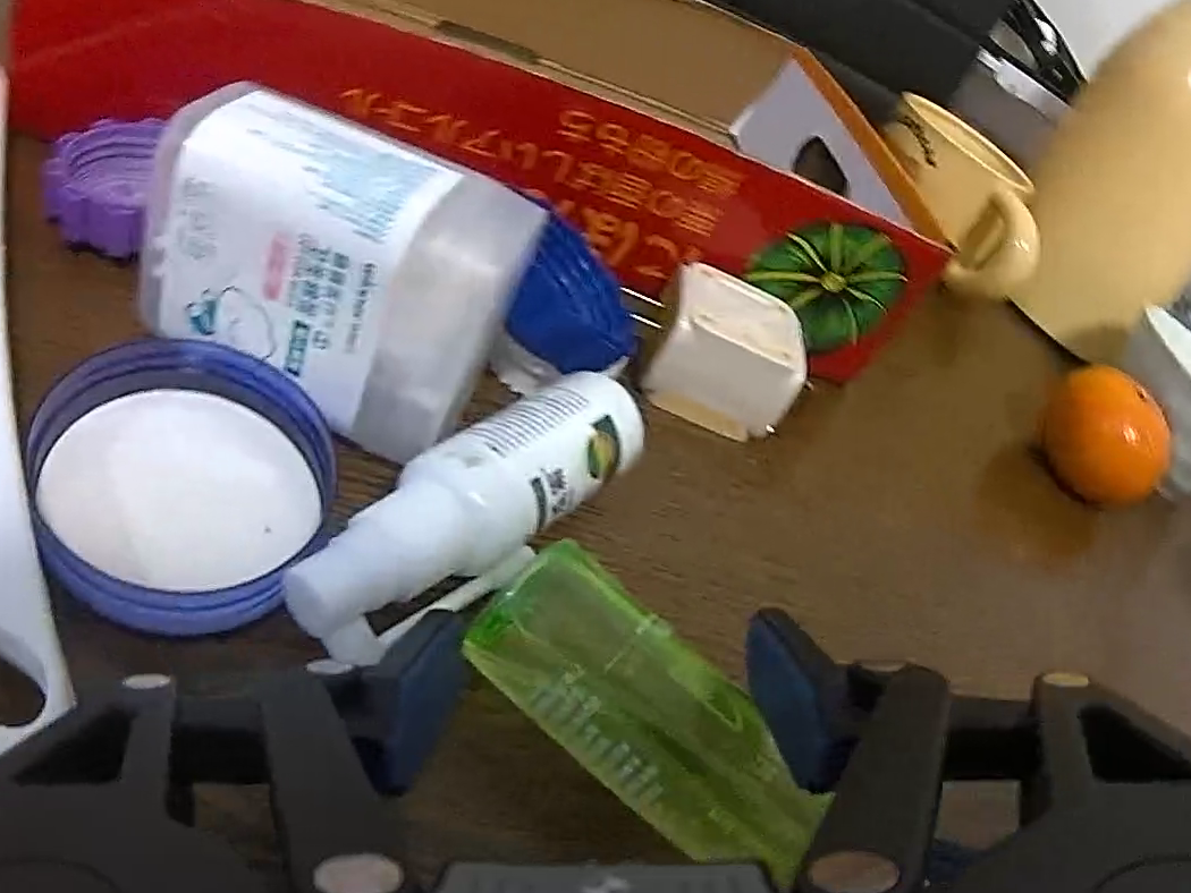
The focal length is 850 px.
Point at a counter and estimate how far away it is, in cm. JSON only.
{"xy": [898, 494], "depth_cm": 28.8}
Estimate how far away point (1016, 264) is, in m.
0.408
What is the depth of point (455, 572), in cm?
17.0
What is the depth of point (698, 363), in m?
0.247
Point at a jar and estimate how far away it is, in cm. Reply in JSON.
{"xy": [332, 257], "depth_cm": 15.9}
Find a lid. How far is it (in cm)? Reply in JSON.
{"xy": [178, 484], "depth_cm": 16.5}
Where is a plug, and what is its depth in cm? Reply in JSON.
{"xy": [724, 354], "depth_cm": 24.5}
